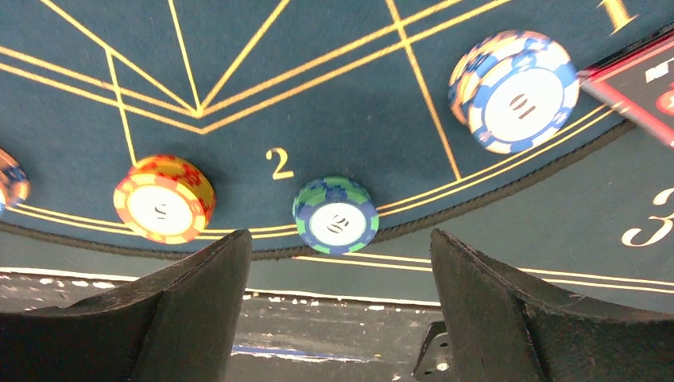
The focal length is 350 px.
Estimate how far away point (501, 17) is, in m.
0.131
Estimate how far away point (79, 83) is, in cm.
14.3
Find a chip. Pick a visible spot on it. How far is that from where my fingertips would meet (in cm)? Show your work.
Where the fingertips would meet: pixel (338, 257), depth ≈ 14.8 cm
Chip: pixel (335, 215), depth ≈ 16.3 cm
Ahead = object depth - fingertip depth = 16.3 - 14.8 = 1.5 cm
Right of the fingertips ≈ -0.2 cm
Down from the fingertips ≈ -1.7 cm
Total distance = √(ahead² + right² + down²) = √(1.5² + (-0.2)² + (-1.7)²) = 2.3 cm
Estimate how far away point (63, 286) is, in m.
0.223
